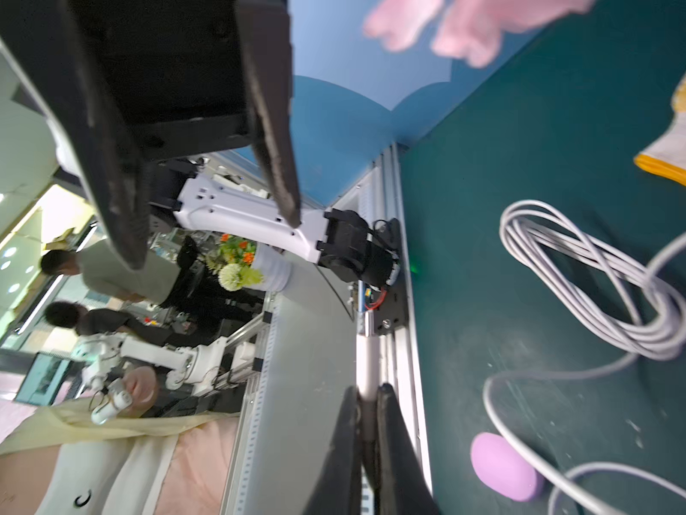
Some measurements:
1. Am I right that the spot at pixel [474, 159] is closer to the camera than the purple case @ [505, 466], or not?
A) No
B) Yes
A
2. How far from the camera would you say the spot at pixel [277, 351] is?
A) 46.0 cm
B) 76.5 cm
B
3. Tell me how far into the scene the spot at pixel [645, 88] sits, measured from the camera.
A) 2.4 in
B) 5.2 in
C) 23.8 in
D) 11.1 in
D
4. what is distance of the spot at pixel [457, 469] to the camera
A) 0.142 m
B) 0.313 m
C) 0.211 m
B
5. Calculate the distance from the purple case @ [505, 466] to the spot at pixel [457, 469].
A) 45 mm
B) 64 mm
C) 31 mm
B
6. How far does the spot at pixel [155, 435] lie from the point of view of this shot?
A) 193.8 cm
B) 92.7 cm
B
